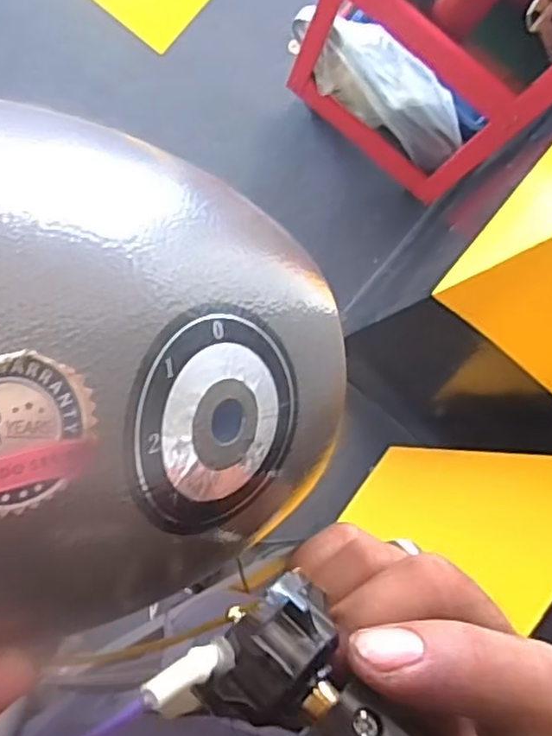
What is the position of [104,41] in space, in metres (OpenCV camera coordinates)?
(-0.362, -0.671, 1.410)

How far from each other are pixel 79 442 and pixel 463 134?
3.976ft

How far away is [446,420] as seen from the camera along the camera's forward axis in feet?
4.30

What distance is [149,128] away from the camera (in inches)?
58.16

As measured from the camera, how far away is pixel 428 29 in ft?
3.31

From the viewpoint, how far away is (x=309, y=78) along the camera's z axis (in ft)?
4.05

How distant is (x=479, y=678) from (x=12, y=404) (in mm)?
108

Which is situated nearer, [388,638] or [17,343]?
[17,343]

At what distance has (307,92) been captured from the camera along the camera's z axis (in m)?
1.26

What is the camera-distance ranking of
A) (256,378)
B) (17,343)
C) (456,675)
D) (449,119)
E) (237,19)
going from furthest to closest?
(237,19) > (449,119) > (256,378) > (456,675) > (17,343)

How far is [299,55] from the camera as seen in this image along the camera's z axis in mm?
1206

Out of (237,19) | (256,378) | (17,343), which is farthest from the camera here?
(237,19)

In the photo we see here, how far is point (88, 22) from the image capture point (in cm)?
139.9

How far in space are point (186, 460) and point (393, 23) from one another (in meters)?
1.01

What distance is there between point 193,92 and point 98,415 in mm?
1436

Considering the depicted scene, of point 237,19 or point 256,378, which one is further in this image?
point 237,19

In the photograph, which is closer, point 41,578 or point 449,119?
point 41,578

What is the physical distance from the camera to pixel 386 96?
47.67 inches

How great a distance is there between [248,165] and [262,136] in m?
0.07

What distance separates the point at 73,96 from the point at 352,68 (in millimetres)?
617

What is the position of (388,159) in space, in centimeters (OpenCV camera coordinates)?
(18.8, -36.8, 129.5)

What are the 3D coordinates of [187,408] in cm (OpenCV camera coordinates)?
(-2.0, 0.9, 14.6)

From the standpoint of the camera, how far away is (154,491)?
144mm
